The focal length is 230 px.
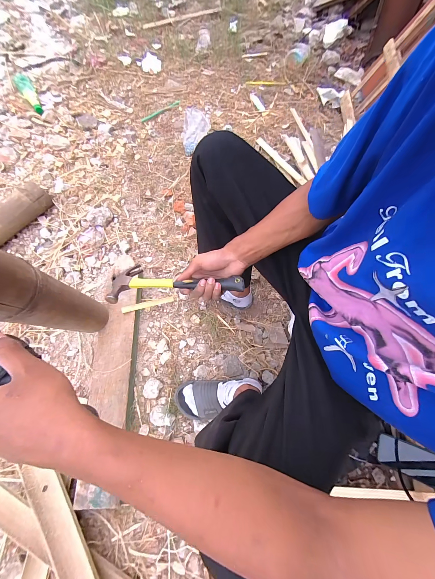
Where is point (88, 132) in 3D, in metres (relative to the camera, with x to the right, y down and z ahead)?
(-0.600, -0.731, 1.066)

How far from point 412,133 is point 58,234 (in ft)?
3.40

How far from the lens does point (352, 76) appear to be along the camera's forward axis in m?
1.32

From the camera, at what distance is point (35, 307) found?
1.269ft

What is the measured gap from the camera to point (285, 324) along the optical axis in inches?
31.36

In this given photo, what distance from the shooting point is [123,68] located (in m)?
1.22

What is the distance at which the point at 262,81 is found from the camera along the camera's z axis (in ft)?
3.98

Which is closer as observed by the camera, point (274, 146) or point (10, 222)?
point (10, 222)

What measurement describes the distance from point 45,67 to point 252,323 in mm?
1712

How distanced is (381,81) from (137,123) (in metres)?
1.12

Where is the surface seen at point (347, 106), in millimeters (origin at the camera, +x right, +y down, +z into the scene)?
(637, -895, 1123)

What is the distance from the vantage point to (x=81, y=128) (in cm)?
107.5

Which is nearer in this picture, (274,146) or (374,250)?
(374,250)

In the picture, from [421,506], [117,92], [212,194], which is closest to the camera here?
[421,506]

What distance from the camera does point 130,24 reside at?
1.34m

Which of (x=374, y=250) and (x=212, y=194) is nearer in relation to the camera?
(x=374, y=250)

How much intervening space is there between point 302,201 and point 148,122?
107.4 cm

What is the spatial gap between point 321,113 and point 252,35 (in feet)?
2.36

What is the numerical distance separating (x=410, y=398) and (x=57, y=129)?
1502mm

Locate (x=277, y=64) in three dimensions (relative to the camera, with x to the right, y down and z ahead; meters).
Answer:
(0.332, -1.248, 1.274)

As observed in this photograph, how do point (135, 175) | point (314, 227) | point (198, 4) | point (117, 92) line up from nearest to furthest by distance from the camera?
point (314, 227) → point (135, 175) → point (117, 92) → point (198, 4)

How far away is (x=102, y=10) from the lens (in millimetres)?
1359

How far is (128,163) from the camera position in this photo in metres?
1.01
